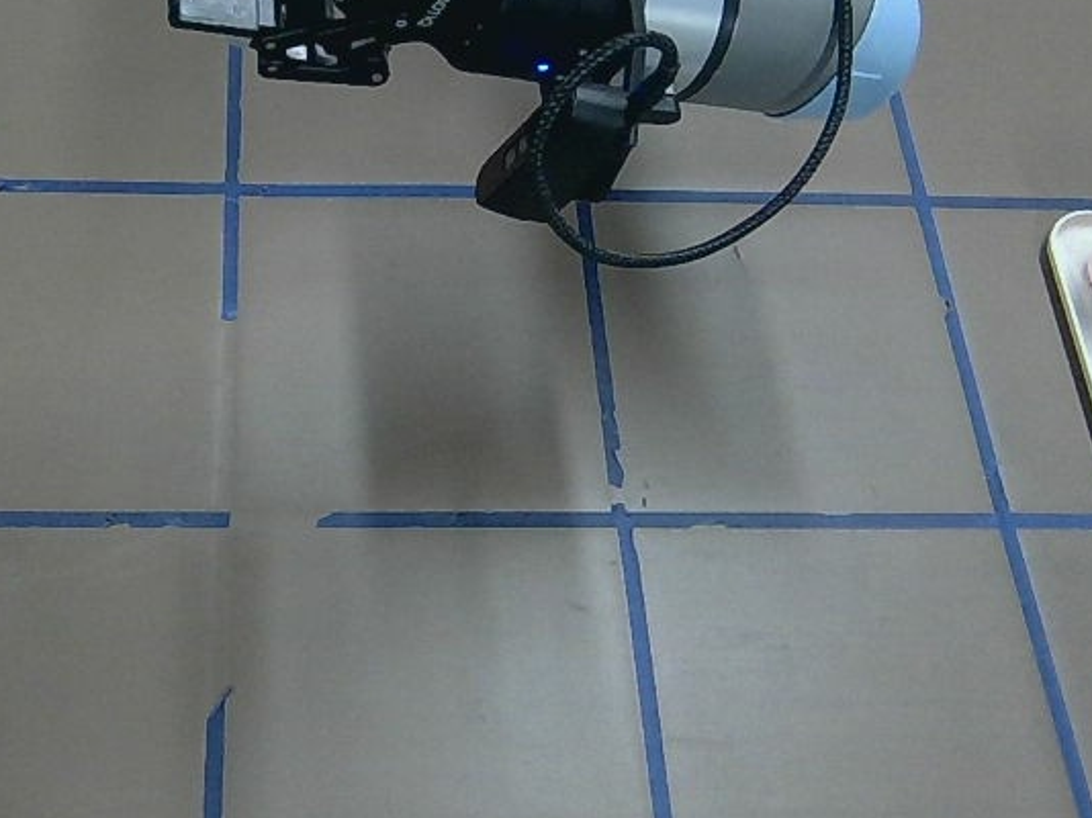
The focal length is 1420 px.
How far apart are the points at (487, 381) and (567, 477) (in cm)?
8.0
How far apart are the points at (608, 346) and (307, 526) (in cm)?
23.1
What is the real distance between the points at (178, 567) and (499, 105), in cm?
40.5
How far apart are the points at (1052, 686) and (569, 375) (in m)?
0.330
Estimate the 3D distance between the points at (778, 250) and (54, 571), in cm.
51.8
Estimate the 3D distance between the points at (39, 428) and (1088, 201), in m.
0.728
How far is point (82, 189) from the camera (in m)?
0.962
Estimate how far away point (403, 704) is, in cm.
80.1
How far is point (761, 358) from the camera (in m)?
0.922
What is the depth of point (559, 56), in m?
0.584
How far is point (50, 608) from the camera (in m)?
0.821
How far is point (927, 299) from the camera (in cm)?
94.9
